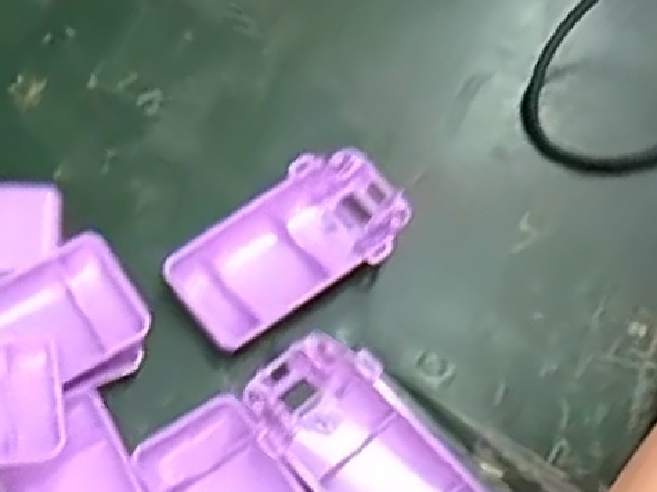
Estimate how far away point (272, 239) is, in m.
0.39
